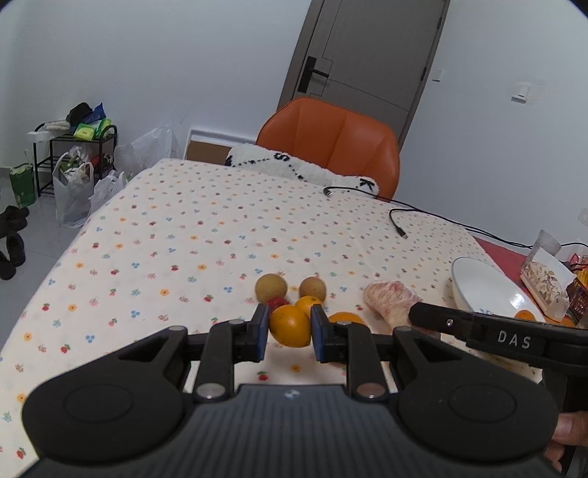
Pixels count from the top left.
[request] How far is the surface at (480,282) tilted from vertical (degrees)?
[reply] 55 deg
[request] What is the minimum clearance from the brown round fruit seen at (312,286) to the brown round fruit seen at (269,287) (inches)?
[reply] 0.6 inches
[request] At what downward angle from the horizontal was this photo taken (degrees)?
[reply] 30 deg
